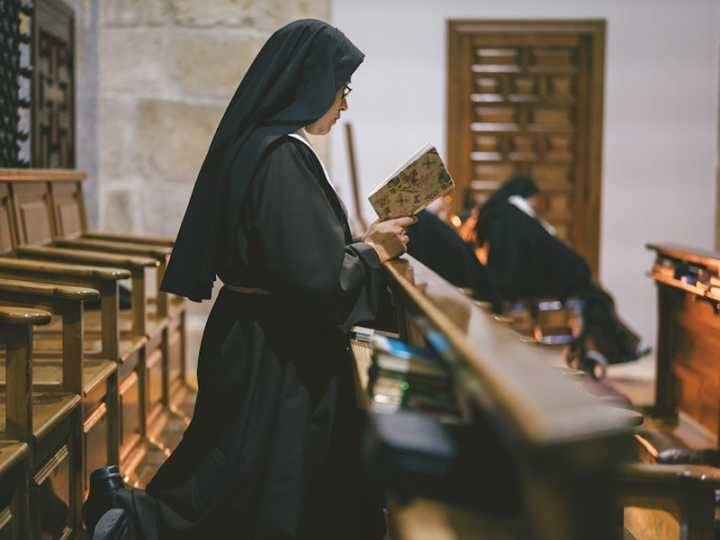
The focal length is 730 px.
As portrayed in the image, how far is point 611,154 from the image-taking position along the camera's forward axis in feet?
25.5

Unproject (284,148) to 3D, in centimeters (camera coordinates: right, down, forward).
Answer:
(-21, -34, 205)

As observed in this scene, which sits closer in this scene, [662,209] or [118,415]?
[118,415]

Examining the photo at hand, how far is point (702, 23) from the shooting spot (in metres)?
7.72

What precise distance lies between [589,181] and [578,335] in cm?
264

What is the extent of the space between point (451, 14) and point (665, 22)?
219 cm

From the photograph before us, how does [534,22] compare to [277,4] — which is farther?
[534,22]

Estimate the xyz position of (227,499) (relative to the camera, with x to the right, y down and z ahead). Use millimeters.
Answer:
(-378, 653, 2069)

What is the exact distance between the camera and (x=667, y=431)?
4.19 meters

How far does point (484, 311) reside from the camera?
1.51m

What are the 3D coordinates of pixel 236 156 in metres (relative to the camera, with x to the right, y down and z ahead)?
(-0.36, -0.33, 2.10)

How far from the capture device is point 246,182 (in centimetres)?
203

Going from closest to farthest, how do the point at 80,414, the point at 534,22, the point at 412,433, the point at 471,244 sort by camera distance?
1. the point at 412,433
2. the point at 80,414
3. the point at 471,244
4. the point at 534,22

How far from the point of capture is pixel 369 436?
137 cm

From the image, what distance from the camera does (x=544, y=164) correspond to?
25.6ft

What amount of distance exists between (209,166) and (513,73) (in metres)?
6.10

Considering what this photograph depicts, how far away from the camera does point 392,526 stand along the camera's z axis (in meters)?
1.62

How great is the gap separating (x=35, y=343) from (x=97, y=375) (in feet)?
2.25

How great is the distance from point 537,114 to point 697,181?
181cm

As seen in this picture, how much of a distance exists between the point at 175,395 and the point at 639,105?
568 cm

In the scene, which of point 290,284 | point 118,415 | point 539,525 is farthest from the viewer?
point 118,415

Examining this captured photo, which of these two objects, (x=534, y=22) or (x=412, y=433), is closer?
(x=412, y=433)

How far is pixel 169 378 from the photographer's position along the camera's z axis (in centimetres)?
455
